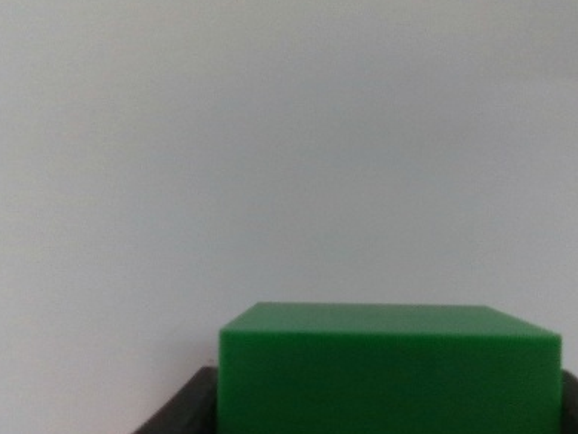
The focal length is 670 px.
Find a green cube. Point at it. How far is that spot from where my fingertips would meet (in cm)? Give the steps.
Where the fingertips would meet: pixel (377, 424), depth ≈ 11.9 cm
Green cube: pixel (391, 400), depth ≈ 10.2 cm
Ahead = object depth - fingertip depth = 10.2 - 11.9 = -1.7 cm
Right of the fingertips ≈ 0.1 cm
Down from the fingertips ≈ -0.8 cm
Distance = sqrt(ahead^2 + right^2 + down^2) = sqrt((-1.7)^2 + 0.1^2 + (-0.8)^2) = 1.9 cm
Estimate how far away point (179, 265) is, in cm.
31.1
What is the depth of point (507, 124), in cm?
31.5
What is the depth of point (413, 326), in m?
0.107
